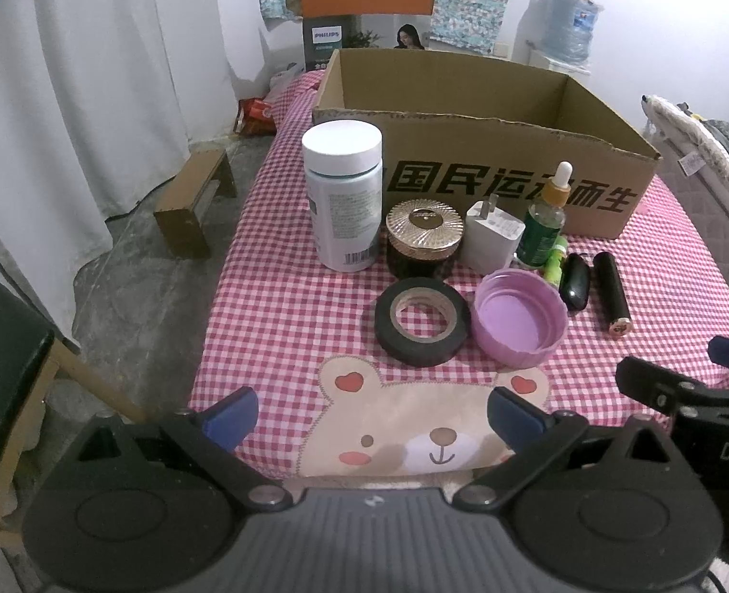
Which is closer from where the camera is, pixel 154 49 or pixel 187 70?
pixel 154 49

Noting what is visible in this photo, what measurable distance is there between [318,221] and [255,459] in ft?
0.55

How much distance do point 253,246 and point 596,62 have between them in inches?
88.76

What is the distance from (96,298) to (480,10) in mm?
2114

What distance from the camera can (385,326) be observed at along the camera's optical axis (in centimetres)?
23.9

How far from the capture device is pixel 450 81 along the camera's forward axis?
0.39m

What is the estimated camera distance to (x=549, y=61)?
1333 millimetres

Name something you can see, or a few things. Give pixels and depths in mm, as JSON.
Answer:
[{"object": "small wooden stool", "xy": [195, 205], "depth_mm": 862}, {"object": "green dropper bottle", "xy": [543, 220], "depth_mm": 253}, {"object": "purple lid", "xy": [519, 318], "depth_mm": 254}, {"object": "open cardboard box", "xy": [489, 172], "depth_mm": 264}, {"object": "white pill bottle", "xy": [344, 195], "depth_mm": 227}, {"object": "black case", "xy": [575, 281], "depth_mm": 258}]

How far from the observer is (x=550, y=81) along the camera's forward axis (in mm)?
369

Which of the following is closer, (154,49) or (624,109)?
(154,49)

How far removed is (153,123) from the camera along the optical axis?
1.06 metres

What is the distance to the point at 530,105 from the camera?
0.40 m

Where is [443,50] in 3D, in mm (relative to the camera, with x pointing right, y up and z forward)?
(413, 1326, 1555)

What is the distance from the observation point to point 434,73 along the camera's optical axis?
1.258ft

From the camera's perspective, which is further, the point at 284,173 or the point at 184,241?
the point at 184,241

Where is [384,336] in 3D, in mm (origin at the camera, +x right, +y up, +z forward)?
(13, -26, 235)

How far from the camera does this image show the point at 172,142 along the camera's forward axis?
117.3 centimetres

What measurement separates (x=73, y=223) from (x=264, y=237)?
1027 mm
